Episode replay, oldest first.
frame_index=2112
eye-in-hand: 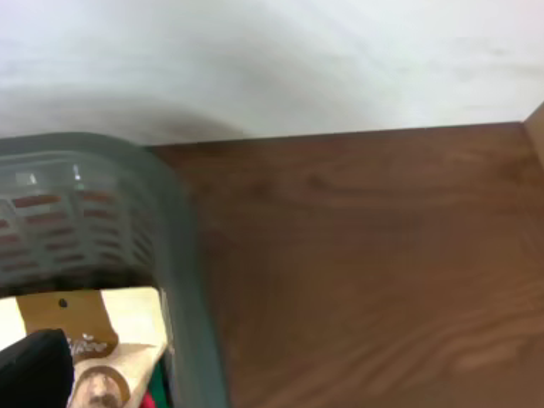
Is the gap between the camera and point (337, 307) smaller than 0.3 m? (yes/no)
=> no
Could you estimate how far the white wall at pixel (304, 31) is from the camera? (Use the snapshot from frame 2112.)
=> Maybe 0.487 m.
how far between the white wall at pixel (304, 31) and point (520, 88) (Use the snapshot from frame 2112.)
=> That's roughly 0.371 m.
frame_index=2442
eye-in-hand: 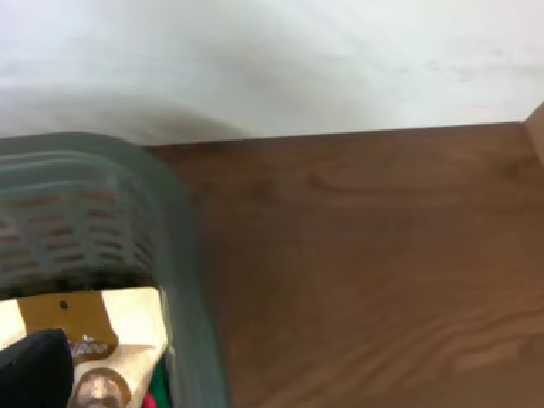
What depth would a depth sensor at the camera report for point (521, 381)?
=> 0.536 m, roughly.
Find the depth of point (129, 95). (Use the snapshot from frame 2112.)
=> Maybe 0.538 m.
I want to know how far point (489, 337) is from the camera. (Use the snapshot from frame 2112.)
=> I'd say 0.557 m.
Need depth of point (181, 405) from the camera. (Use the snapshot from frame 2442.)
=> Somewhere near 0.247 m.
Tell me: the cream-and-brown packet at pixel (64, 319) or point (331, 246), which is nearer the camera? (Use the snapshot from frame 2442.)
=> It's the cream-and-brown packet at pixel (64, 319).
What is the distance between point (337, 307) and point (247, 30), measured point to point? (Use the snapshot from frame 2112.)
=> I get 0.331 m.
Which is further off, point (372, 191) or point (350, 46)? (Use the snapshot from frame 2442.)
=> Point (372, 191) is the farther one.
